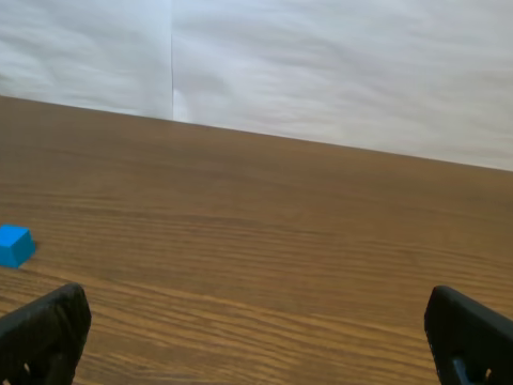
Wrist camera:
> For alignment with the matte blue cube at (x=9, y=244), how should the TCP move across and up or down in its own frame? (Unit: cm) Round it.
The alignment correction needed for the matte blue cube at (x=9, y=244) in the gripper's frame is 22 cm left and 11 cm down.
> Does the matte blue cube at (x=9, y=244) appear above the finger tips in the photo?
Yes.
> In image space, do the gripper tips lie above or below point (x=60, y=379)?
In the picture, the gripper tips are above point (x=60, y=379).
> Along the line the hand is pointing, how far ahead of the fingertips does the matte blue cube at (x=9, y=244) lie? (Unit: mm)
I'd say 176 mm.
